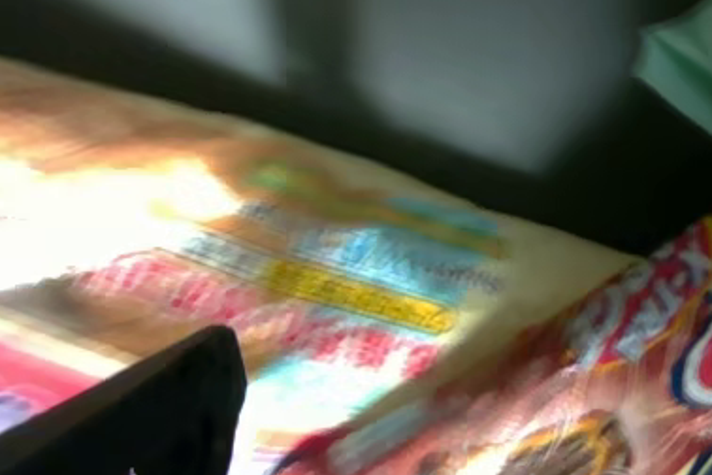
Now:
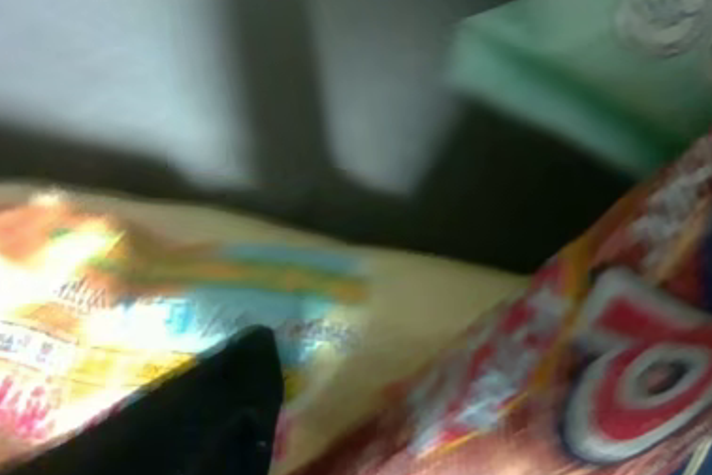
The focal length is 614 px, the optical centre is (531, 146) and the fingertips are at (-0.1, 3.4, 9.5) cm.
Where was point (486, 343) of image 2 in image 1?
[647, 287]
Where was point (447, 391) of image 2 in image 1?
[610, 320]
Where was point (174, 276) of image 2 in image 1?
[353, 213]
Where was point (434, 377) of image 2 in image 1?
[596, 310]
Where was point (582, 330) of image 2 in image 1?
out of view
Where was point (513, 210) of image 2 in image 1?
[622, 194]
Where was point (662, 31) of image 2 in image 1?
out of view
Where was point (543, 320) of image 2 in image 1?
[696, 271]
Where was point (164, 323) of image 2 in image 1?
[346, 250]
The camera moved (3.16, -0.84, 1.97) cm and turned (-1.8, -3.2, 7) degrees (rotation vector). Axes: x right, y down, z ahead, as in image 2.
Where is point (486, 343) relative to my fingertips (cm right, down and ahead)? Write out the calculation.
Same point in image 1: (647, 287)
Lens distortion: small
Corrected for the turn = (647, 287) rotated by (1.8, 3.2, -7) degrees = (697, 251)
Shift in x = 697 - 486 = 211 px
Pixels from centre = 697 - 531 = 166 px
Depth = (focal length · move right - pixels from centre · move ahead) / shift = (614 · 3.16 - 166 · 1.97) / 211 = (1940.24 - 327.02) / 211 = 1613.22 / 211 = 7.6 cm
Right of the camera = (x - centre x) · depth / focal length = (486 - 531) · 7.6 / 614 = -0.6 cm
Down from the camera = (y - centre y) · depth / focal length = (343 - 146) · 7.6 / 614 = 2.4 cm
Offset = (right, down, depth) - fingertips = (-0.6, 2.4, 7.6) - (-0.1, 3.4, 9.5) = (-0.5, -1.0, -1.9) cm
Is that point where the fingertips would close? maybe
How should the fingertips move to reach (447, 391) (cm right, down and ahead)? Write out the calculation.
Same point in image 1: (610, 320)
Lens distortion: small
Corrected for the turn = (610, 320) rotated by (1.8, 3.2, -7) degrees = (664, 288)
Shift in x = 664 - 447 = 217 px
Pixels from centre = 664 - 531 = 133 px
Depth = (focal length · move right - pixels from centre · move ahead) / shift = (614 · 3.16 - 133 · 1.97) / 217 = (1940.24 - 262.01) / 217 = 1678.23 / 217 = 7.7 cm
Right of the camera = (x - centre x) · depth / focal length = (447 - 531) · 7.7 / 614 = -1.1 cm
Down from the camera = (y - centre y) · depth / focal length = (391 - 146) · 7.7 / 614 = 3.1 cm
Offset = (right, down, depth) - fingertips = (-1.1, 3.1, 7.7) - (-0.1, 3.4, 9.5) = (-1.0, -0.3, -1.8) cm
Is that point where the fingertips would close? maybe
